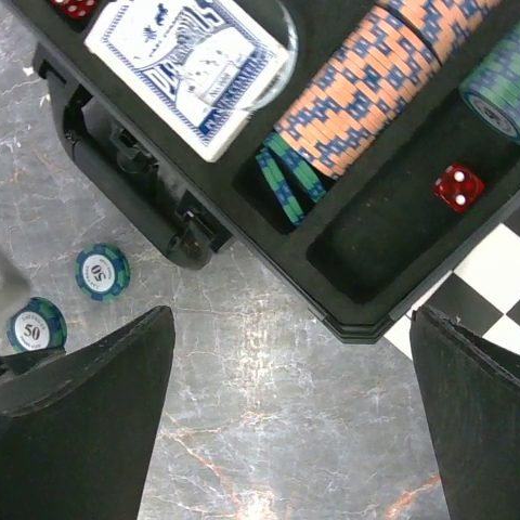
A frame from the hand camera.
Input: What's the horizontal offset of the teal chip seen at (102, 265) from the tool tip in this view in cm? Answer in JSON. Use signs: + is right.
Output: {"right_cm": -13.2}
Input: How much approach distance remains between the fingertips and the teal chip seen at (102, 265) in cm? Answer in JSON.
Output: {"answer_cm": 12.0}
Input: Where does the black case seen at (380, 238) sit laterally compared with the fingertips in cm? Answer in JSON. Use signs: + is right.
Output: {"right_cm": 4.5}
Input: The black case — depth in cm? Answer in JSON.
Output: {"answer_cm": 24.5}
